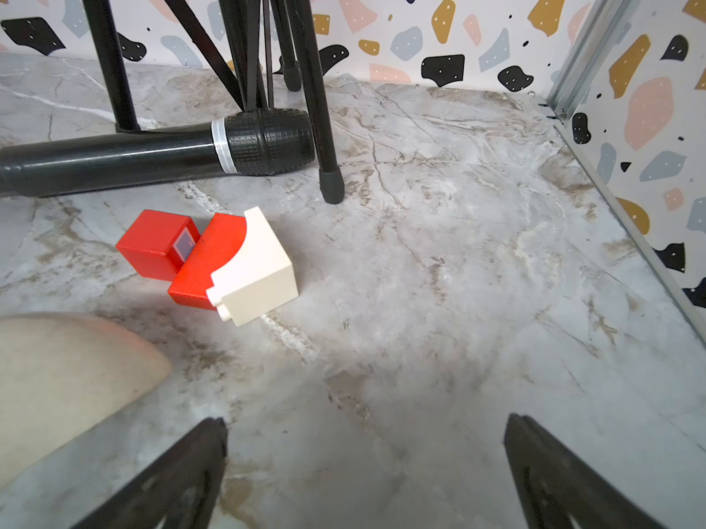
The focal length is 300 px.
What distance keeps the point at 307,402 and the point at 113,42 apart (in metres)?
0.23

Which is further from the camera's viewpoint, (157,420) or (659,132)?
(659,132)

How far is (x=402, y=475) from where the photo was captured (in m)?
0.13

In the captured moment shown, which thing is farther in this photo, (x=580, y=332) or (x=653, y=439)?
(x=580, y=332)

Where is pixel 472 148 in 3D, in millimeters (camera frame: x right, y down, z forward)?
(117, -106, 282)

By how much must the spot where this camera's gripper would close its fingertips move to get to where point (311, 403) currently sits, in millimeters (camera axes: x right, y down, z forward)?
(-26, 14, 52)

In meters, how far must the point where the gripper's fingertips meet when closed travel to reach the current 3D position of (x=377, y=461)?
0.05

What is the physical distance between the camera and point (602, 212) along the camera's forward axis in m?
0.24

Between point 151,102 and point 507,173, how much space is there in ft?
1.15

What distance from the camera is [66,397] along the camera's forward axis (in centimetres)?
10.9

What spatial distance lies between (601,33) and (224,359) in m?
0.49

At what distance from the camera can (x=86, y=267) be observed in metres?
0.19

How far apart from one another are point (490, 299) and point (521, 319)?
0.068 ft

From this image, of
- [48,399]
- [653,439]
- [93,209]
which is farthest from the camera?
[93,209]

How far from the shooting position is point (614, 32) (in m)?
0.32

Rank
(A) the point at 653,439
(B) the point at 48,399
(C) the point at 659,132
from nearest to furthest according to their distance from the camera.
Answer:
(B) the point at 48,399 → (A) the point at 653,439 → (C) the point at 659,132

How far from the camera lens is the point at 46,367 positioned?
111 mm

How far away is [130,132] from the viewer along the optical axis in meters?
0.22

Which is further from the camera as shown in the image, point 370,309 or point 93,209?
point 93,209

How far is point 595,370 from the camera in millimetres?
161

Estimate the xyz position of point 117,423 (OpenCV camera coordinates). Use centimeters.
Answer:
(-10.8, 6.8, 14.2)

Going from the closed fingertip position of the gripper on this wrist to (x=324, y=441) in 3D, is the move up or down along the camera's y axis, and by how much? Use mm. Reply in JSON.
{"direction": "down", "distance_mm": 26}

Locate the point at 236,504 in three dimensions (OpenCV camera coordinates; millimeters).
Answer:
(-48, 93, 126)

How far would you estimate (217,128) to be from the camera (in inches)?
8.35

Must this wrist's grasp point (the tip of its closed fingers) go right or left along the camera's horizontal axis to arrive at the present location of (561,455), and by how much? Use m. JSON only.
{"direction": "right", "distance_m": 0.046}

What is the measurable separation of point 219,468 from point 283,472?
1.79 inches

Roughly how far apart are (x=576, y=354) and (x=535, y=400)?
4.1 cm
